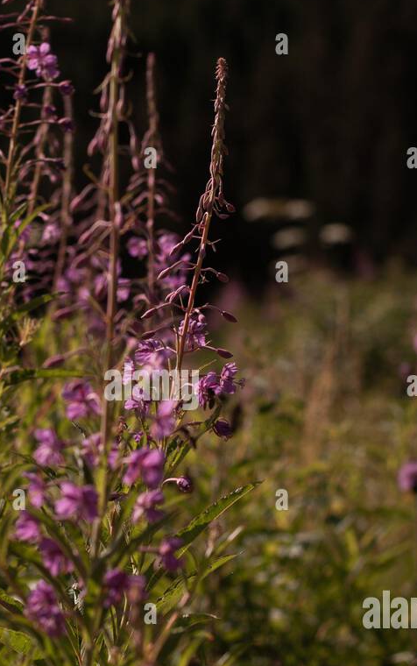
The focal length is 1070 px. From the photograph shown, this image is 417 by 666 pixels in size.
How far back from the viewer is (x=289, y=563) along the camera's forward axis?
3.24 metres

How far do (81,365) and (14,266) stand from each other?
0.47 metres

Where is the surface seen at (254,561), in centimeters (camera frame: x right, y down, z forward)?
(14, 71, 328)

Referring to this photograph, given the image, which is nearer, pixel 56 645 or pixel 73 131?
pixel 56 645

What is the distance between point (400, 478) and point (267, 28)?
49.4 ft

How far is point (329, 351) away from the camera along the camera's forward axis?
169 inches

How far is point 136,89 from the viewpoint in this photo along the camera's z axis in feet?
47.4

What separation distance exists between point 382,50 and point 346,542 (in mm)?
15466

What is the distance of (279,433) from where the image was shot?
11.5 ft

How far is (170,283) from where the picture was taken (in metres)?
2.38

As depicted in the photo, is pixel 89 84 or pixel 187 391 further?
pixel 89 84

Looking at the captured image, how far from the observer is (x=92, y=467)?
1450 mm

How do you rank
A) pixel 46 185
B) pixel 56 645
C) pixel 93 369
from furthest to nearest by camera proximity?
pixel 46 185 > pixel 93 369 > pixel 56 645

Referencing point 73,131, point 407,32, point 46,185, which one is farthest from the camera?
point 407,32

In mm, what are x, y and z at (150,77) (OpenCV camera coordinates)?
(-134, -577, 2477)

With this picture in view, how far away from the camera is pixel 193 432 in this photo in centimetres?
292

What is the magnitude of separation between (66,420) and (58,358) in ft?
4.07

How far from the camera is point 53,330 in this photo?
3.16 metres

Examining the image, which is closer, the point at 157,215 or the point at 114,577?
the point at 114,577

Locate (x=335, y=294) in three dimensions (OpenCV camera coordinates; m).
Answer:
(1.28, -0.38, 10.91)

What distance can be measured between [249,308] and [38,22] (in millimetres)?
10859

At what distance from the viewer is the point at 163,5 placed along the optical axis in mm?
16774

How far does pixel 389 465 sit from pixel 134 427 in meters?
1.99
